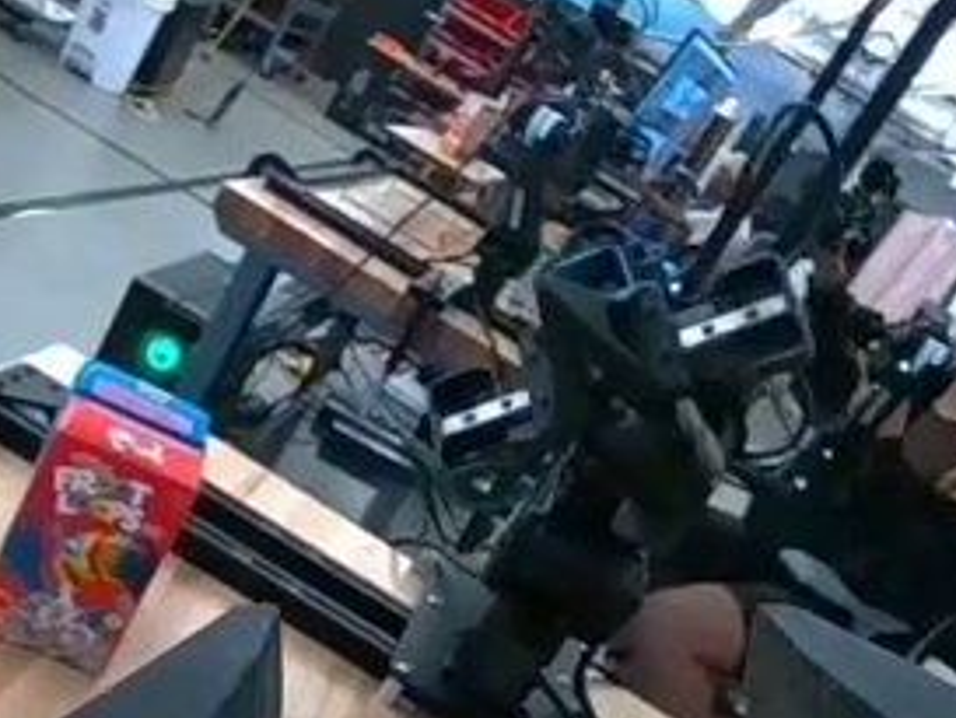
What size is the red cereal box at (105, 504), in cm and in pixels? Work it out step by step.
True size: about 12.7 cm
Edges: (41, 649), (141, 424)
Size in the image = sqrt((141 - 41)^2 + (649 - 424)^2) = 246 px
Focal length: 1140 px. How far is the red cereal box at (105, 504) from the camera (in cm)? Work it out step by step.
Distance from the camera = focal length * true size / size in the image = 1140 * 12.7 / 246 = 58.9 cm
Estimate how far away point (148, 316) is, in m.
2.216
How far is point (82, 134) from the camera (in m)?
4.974
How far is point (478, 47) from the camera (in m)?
5.072
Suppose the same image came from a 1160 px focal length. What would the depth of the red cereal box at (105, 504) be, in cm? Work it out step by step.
Distance from the camera = focal length * true size / size in the image = 1160 * 12.7 / 246 = 59.9 cm
